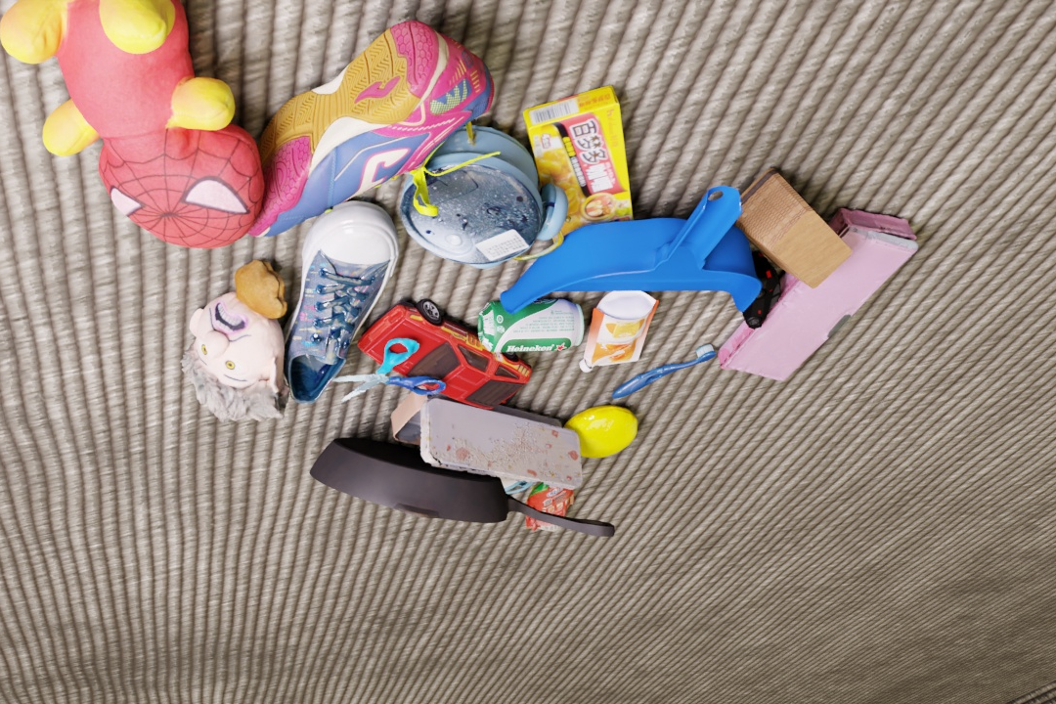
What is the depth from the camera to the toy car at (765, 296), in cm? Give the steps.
Edge pixels: (763, 254), (752, 328)
True size parallel to the image plane ≈ 7.8 cm
Apparent size = √((763 - 752)² + (328 - 254)²) = 75 px
Focal length ≈ 900 px
Depth = focal length · true size / apparent size = 900 · 7.8 / 75 = 93.6 cm
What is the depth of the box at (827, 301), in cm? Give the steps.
Edge pixels: (735, 370), (891, 215)
True size parallel to the image plane ≈ 23.2 cm
Apparent size = √((891 - 735)² + (370 - 215)²) = 220 px
Depth = focal length · true size / apparent size = 900 · 23.2 / 220 = 94.9 cm
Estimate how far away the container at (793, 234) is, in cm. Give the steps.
Edge pixels: (748, 188), (829, 275)
True size parallel to the image plane ≈ 11.1 cm
Apparent size = √((829 - 748)² + (275 - 188)²) = 119 px
Depth = focal length · true size / apparent size = 900 · 11.1 / 119 = 83.9 cm
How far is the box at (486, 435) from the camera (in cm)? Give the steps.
Edge pixels: (391, 426), (581, 455)
True size parallel to the image plane ≈ 22.3 cm
Apparent size = √((581 - 391)² + (455 - 426)²) = 192 px
Depth = focal length · true size / apparent size = 900 · 22.3 / 192 = 104.5 cm
